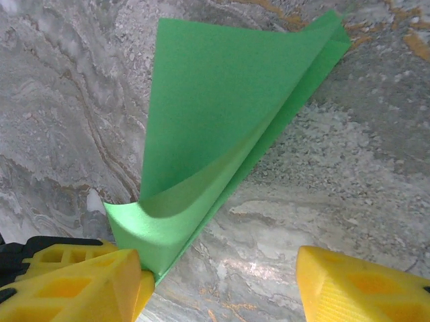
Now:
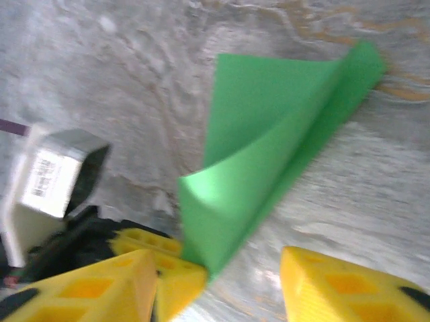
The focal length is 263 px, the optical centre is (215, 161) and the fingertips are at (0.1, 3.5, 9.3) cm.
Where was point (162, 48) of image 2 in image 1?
[73, 27]
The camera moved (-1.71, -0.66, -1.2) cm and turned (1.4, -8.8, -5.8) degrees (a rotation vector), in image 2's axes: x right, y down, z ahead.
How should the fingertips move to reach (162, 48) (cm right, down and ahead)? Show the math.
Same point in image 1: (73, 27)
Lens distortion: small
Without the rotation = (73, 27) rotated by (-1.4, 8.8, 5.8) degrees = (135, 32)
Parallax in x = 135 − 162 = -27 px
Pixels from centre = 135 − 215 = -80 px
Depth = (focal length × move right − pixels from centre × move ahead) / parallax = (263 × (-1.71) − (-80) × (-1.2)) / (-27) = (-449.73 − 96) / (-27) = -545.73 / (-27) = 20.2 cm
Right of the camera = (x − centre x) × depth / focal length = (162 − 215) × 20.2 / 263 = -4.1 cm
Down from the camera = (y − centre y) × depth / focal length = (48 − 161) × 20.2 / 263 = -8.7 cm
From the fingertips = (right, down, depth) − fingertips = (-4.1, -8.7, 20.2) − (0.1, 3.5, 9.3) = (-4.2, -12.2, 10.9) cm
Between the fingers? no
